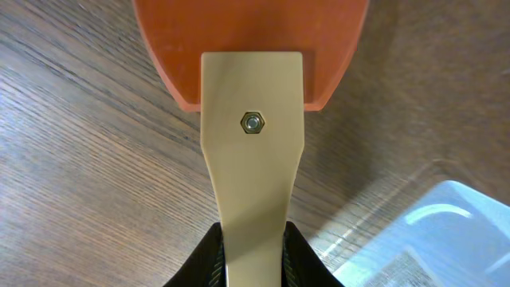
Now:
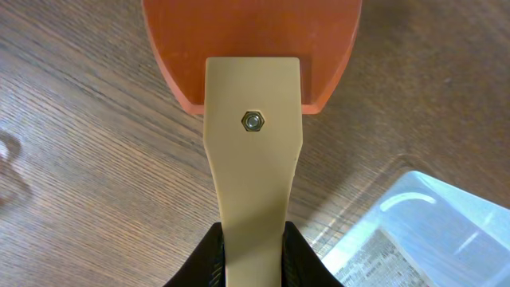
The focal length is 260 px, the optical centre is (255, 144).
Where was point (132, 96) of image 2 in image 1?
[112, 78]
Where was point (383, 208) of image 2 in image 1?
[409, 220]
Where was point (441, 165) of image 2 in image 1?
[484, 174]
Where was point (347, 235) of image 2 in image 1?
[363, 248]
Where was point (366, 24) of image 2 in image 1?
out of view
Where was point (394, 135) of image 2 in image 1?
[432, 136]
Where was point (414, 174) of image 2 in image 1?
[450, 183]
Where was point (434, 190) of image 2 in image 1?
[472, 202]
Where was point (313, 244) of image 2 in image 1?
[323, 256]
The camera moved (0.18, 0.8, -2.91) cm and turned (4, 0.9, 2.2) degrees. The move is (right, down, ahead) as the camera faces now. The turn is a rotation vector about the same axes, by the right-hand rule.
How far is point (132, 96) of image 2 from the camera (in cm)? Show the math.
Same point in image 1: (112, 78)
Lens distortion: small
With the camera's turn undone = (112, 78) rotated by (-4, -0.9, -2.2) degrees = (107, 102)
Shift in x = 107 - 132 = -25 px
Pixels from centre = 107 - 255 = -148 px
Depth = (focal length * move right - pixels from centre * move ahead) / shift = (260 * 0.18 - (-148) * (-2.91)) / (-25) = (46.8 - 430.68) / (-25) = -383.88 / (-25) = 15.4 cm
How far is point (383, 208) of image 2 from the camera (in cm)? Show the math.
Same point in image 1: (409, 220)
Lens distortion: small
With the camera's turn undone = (409, 220) rotated by (-4, -0.9, -2.2) degrees = (410, 233)
Shift in x = 410 - 383 = 27 px
Pixels from centre = 410 - 255 = 155 px
Depth = (focal length * move right - pixels from centre * move ahead) / shift = (260 * 0.18 - 155 * (-2.91)) / 27 = (46.8 - (-451.05)) / 27 = 497.85 / 27 = 18.4 cm
